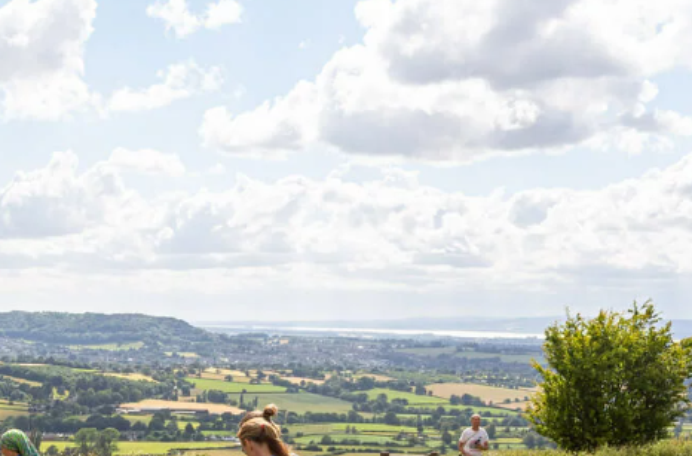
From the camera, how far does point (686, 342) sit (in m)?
29.7

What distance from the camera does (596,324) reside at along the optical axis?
2943cm

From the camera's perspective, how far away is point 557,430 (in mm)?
29109

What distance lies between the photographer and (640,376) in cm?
2854

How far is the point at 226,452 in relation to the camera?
3233 cm

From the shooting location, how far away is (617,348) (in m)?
28.7
